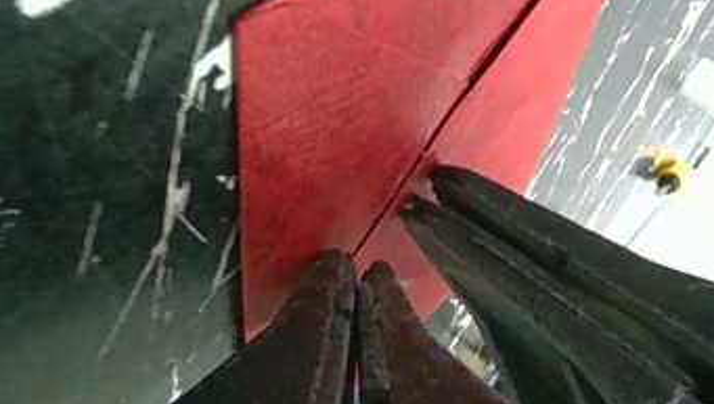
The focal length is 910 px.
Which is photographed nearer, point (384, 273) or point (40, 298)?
point (40, 298)

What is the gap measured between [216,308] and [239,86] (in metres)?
0.046

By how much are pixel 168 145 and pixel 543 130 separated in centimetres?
13.3

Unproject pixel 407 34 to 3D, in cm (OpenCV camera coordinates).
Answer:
(0.7, -2.2, 11.9)

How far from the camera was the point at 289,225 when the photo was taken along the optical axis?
0.427 feet

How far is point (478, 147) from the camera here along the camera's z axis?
180 millimetres

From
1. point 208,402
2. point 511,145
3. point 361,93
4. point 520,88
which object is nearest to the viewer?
point 208,402

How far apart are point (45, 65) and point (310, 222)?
0.222 ft

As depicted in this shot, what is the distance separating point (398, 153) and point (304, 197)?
0.023 meters

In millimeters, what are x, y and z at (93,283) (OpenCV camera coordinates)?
(-29, 9, 100)

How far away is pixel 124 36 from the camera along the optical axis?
3.04 inches

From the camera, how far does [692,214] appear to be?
874mm

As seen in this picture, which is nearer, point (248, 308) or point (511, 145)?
point (248, 308)

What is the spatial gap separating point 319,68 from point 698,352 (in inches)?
3.29

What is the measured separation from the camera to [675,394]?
14.6 centimetres

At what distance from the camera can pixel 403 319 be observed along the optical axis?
11.1cm

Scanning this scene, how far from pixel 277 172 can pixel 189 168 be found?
0.018 meters

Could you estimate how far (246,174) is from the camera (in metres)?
0.110

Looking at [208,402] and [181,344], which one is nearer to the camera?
[208,402]

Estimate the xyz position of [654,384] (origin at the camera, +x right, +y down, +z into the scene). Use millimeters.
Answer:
(48, 29, 148)

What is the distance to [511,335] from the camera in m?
0.163

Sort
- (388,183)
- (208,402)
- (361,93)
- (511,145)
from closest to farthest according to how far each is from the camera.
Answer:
1. (208,402)
2. (361,93)
3. (388,183)
4. (511,145)

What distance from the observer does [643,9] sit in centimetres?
24.0
